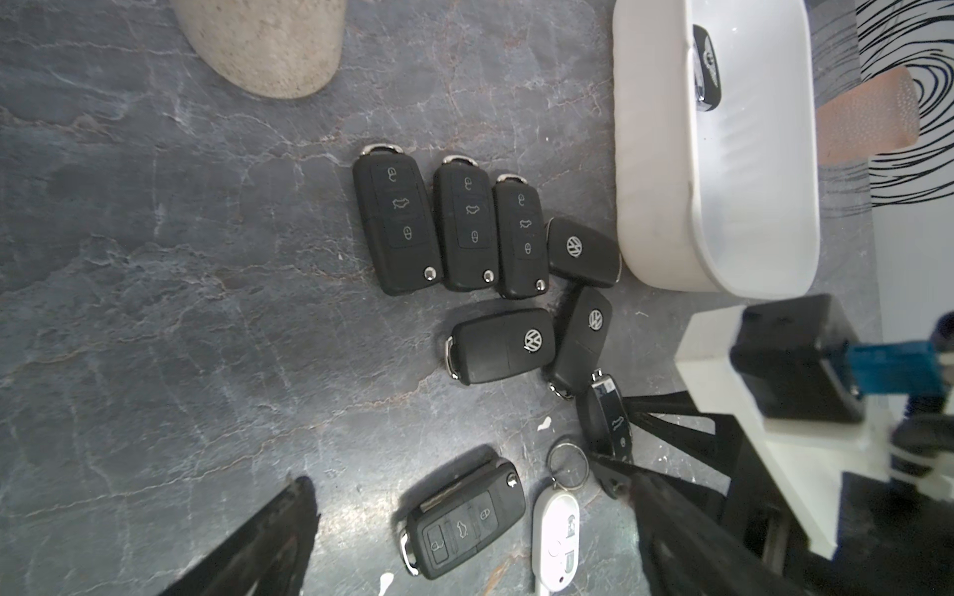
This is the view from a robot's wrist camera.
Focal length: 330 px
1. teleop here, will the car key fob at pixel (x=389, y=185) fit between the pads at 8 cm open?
Yep
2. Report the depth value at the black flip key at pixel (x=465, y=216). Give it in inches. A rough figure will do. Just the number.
7
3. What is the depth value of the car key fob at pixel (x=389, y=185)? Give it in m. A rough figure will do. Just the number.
0.16
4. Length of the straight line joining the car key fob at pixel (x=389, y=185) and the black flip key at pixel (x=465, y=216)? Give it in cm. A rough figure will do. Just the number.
4
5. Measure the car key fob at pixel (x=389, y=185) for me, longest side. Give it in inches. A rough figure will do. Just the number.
3
